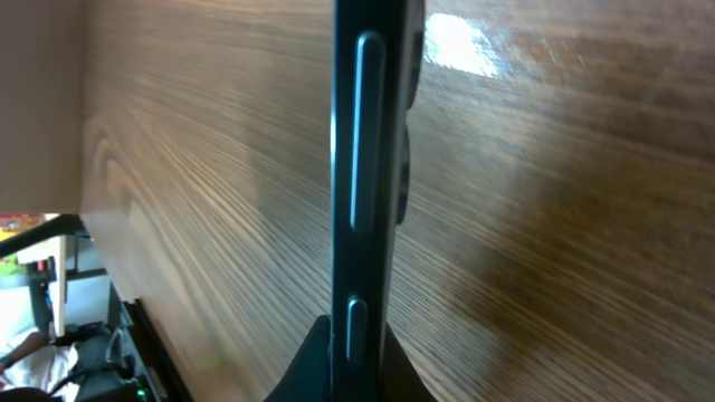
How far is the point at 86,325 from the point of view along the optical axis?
208.0 centimetres

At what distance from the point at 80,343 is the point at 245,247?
7.778 ft

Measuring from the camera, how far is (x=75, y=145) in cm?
67.9

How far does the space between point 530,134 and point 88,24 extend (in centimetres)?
73.0

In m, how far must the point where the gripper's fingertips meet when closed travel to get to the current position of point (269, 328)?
0.173

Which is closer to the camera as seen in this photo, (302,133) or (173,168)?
(302,133)

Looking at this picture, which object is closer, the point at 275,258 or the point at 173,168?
the point at 275,258

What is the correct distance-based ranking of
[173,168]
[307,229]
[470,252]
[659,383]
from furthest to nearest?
1. [173,168]
2. [307,229]
3. [470,252]
4. [659,383]

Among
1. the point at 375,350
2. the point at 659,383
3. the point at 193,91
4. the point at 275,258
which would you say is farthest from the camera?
the point at 193,91

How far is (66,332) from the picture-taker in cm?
198.6

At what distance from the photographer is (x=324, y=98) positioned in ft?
0.656

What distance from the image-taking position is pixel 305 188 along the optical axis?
21.5cm

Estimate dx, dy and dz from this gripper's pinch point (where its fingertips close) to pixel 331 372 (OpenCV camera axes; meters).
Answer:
(-0.004, -0.003, -0.029)

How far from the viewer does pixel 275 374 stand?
0.812ft

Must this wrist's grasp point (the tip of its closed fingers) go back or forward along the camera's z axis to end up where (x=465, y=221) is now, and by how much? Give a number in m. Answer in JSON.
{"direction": "forward", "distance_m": 0.051}

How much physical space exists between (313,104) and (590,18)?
13.6 centimetres

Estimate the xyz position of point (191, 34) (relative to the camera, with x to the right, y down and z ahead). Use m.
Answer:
(-0.143, -0.146, 0.317)

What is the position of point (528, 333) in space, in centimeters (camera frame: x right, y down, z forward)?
(6.3, 4.8, 13.0)

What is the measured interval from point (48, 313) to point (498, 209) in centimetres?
252.7

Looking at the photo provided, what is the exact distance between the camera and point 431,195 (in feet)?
0.512

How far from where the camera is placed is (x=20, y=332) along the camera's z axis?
192.4 cm

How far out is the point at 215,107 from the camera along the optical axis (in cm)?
29.0

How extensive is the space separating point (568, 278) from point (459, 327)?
0.157ft

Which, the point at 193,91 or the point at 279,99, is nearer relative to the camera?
the point at 279,99

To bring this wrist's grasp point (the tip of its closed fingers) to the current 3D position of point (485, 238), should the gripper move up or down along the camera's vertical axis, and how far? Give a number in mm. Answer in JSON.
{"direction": "up", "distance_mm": 20}

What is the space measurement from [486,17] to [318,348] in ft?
0.430

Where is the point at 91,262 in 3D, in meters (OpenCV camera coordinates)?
(-1.374, 0.329, 1.875)
